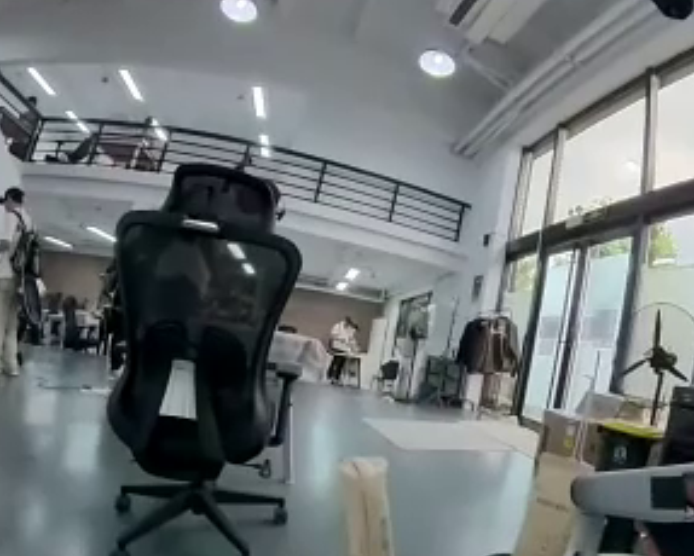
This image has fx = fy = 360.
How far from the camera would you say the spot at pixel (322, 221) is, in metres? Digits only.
5.883
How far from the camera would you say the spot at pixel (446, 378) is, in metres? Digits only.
5.088
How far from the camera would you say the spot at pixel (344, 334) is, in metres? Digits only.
7.214
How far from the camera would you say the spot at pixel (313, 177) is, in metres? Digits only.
6.192
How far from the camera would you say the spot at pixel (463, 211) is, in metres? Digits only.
6.304
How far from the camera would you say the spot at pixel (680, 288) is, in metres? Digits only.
2.265
